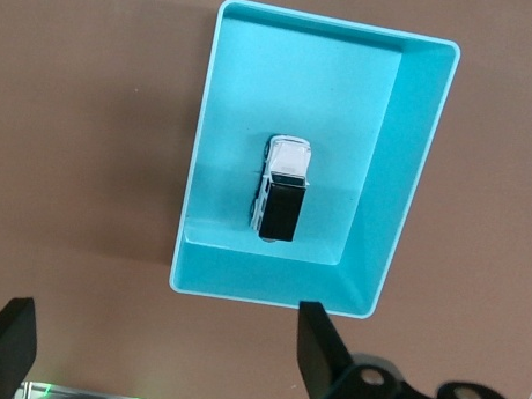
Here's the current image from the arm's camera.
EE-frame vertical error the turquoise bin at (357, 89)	Up: 0.088 metres
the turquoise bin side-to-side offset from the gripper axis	Right: 0.206 metres
